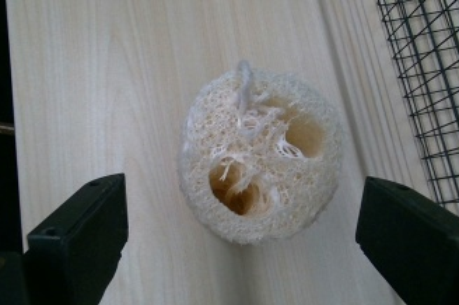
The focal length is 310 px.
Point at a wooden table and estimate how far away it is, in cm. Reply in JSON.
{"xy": [126, 90], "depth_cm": 19.3}
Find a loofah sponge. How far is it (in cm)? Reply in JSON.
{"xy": [259, 158], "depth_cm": 10.7}
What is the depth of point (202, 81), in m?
0.19
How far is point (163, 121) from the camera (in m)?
0.19
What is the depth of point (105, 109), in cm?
19.1
